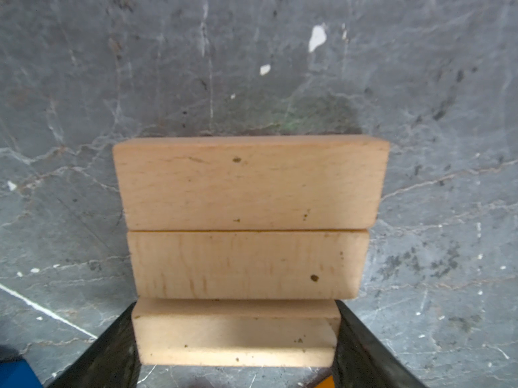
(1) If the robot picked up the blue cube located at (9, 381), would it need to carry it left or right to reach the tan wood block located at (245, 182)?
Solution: right
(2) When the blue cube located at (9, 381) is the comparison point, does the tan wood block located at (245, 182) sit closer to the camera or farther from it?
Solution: closer
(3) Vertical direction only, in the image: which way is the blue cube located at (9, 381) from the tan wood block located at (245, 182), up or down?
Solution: down
